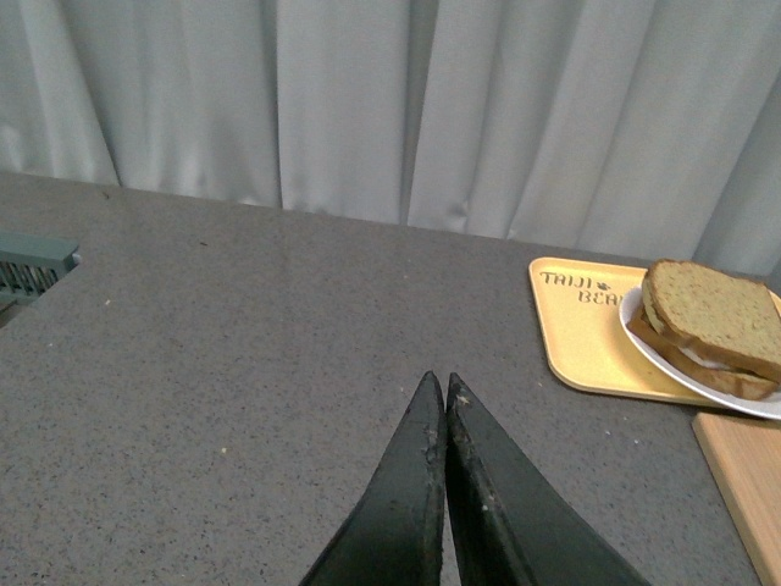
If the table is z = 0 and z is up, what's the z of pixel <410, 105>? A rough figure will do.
17 cm
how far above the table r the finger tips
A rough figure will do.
25 cm
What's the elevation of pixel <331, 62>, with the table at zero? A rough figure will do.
21 cm
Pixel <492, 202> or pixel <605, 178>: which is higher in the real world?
Pixel <605, 178>
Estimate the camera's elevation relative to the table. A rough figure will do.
33 cm
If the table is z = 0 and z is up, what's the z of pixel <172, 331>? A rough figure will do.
0 cm
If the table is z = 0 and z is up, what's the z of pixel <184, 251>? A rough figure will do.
0 cm
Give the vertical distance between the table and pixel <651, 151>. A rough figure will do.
15 cm
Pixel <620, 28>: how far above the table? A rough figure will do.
28 cm
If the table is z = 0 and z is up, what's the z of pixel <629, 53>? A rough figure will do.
25 cm
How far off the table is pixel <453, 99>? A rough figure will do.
19 cm
